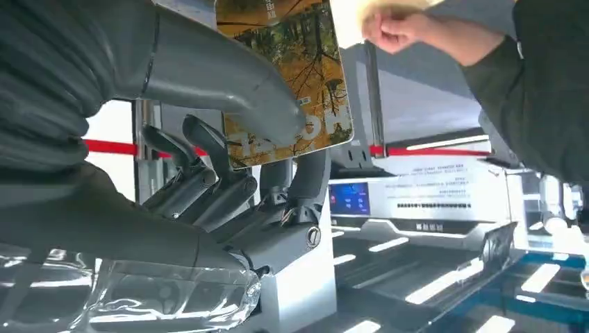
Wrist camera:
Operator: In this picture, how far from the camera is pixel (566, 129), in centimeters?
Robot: About 58.2 centimeters from the camera.
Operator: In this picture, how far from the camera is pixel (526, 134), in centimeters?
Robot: About 64.6 centimeters from the camera.
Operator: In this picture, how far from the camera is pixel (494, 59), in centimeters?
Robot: About 63.1 centimeters from the camera.
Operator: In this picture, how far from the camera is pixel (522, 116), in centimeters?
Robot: About 64.1 centimeters from the camera.
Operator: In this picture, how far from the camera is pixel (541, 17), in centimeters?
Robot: About 59.5 centimeters from the camera.
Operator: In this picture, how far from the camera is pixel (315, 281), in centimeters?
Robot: About 375.3 centimeters from the camera.
